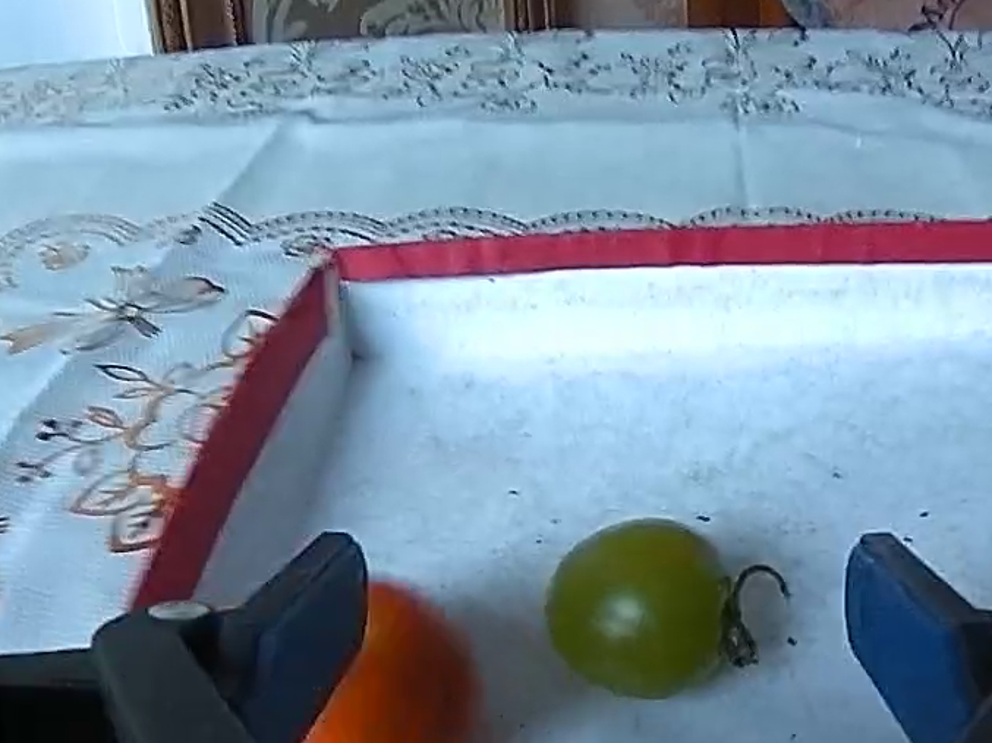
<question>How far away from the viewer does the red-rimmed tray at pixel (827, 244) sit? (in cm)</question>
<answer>30.6 cm</answer>
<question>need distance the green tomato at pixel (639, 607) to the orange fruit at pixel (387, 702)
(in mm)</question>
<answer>48 mm</answer>
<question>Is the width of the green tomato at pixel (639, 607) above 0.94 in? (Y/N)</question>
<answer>Y</answer>
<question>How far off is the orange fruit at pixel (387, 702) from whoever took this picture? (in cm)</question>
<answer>16.9 cm</answer>
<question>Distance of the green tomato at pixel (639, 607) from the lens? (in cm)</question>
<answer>19.0 cm</answer>
